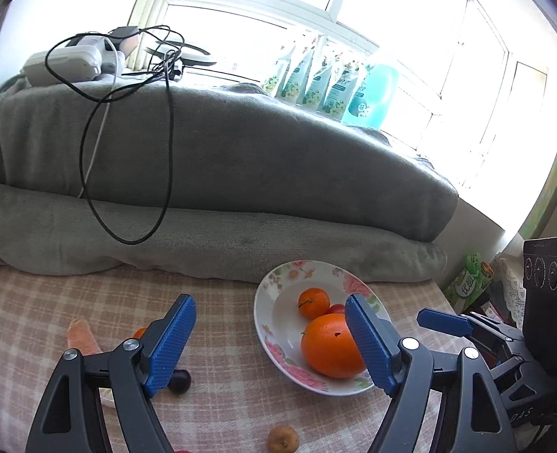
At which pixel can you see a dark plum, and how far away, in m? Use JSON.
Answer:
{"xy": [180, 381], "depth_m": 0.150}

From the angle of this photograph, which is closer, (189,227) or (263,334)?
(263,334)

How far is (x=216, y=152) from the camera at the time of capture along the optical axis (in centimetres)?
22.8

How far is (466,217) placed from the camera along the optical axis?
459mm

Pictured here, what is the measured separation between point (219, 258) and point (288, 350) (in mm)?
122

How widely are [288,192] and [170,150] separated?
0.147 metres

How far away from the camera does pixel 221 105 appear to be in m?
0.201

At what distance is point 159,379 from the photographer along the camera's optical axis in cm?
6.1

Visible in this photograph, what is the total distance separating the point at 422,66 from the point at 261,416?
1.577 metres

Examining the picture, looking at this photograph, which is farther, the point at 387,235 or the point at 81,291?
the point at 387,235

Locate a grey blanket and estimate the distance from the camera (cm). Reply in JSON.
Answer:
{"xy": [237, 153], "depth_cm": 23.5}

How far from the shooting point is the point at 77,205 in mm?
187

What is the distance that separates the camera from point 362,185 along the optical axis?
0.303 m

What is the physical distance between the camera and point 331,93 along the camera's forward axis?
594 millimetres

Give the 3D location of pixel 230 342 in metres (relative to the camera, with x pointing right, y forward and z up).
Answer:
(-0.048, 0.213, -0.117)

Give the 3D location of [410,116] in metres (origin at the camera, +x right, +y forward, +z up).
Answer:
(0.782, 1.106, 0.650)

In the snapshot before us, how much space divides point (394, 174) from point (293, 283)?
21.2 centimetres

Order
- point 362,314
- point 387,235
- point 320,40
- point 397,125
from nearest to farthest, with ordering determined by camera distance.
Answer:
point 362,314 < point 387,235 < point 320,40 < point 397,125

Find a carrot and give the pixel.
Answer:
[80, 337]

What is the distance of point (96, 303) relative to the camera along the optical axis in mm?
181
